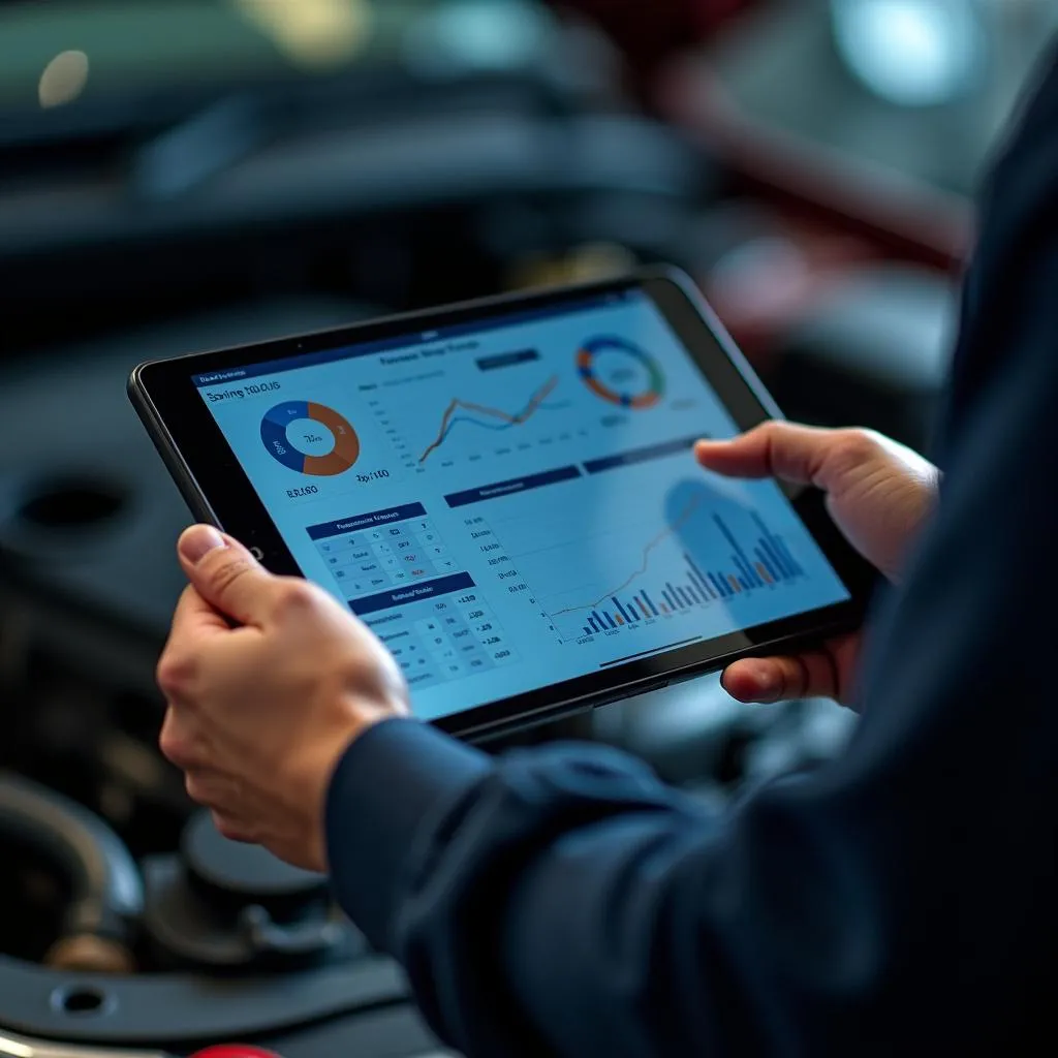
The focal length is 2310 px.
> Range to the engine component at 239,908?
I'd estimate 1.050 m.
